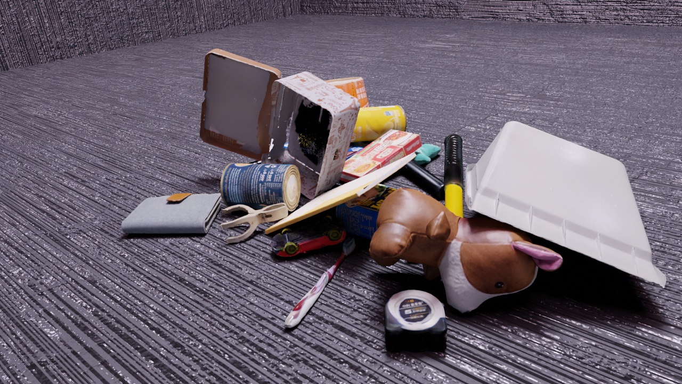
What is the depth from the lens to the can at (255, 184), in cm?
78.9
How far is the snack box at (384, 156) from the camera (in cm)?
89.0
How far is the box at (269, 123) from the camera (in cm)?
83.5
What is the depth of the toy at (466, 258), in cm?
55.9
